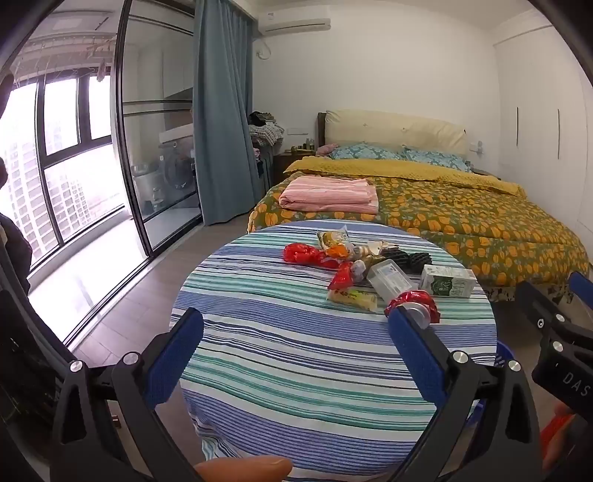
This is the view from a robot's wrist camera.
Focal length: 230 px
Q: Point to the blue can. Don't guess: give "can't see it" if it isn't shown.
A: can't see it
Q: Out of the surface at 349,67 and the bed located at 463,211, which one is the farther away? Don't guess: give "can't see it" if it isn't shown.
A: surface at 349,67
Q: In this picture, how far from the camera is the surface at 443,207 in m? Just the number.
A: 0.791
